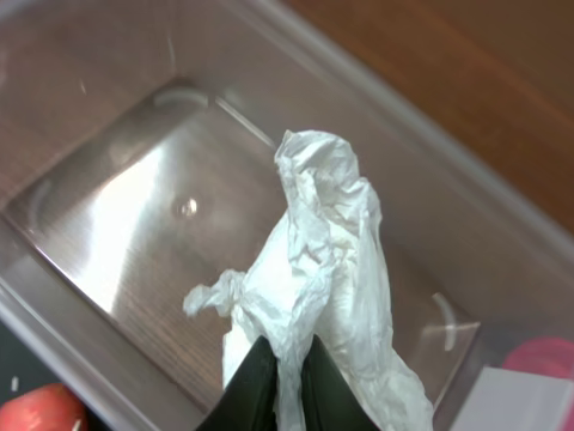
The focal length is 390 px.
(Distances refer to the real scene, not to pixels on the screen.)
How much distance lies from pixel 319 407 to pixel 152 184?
23.5 centimetres

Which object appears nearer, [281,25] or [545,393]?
[545,393]

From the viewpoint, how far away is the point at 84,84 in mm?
249

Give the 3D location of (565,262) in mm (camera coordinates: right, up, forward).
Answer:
(141, -24, 192)

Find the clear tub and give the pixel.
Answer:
(483,204)

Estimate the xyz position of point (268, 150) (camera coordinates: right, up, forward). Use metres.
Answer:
(-0.014, 0.049, 0.296)

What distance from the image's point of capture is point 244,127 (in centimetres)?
29.9

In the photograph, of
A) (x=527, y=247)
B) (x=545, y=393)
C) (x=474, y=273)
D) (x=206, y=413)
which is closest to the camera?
(x=545, y=393)

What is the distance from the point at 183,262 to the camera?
0.25 meters

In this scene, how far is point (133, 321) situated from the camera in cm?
23.4

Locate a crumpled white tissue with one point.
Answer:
[322,241]

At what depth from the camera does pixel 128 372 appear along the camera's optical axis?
224 mm

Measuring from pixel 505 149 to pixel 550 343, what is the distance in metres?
0.20

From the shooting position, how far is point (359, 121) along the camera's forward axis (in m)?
0.23

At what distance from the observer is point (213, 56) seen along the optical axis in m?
0.28

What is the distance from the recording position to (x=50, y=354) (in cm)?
13.5

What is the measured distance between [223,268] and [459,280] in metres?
0.16

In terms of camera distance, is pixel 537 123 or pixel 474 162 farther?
pixel 537 123

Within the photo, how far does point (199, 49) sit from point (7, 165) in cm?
14.7
